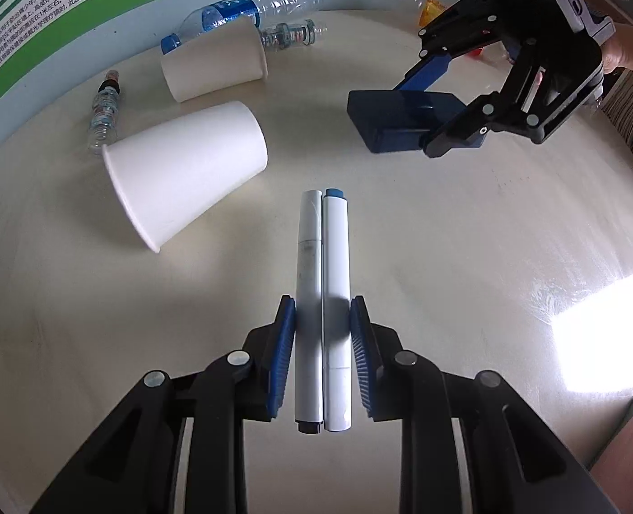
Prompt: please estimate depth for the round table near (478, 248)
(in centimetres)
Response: 16.7 cm

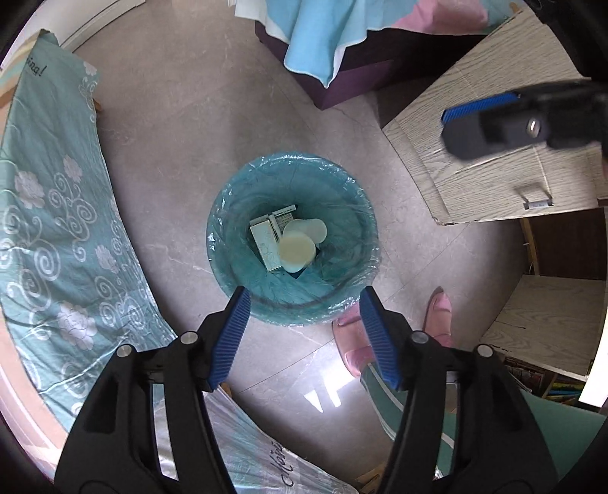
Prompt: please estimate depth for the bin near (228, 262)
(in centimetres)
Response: 32.7 cm

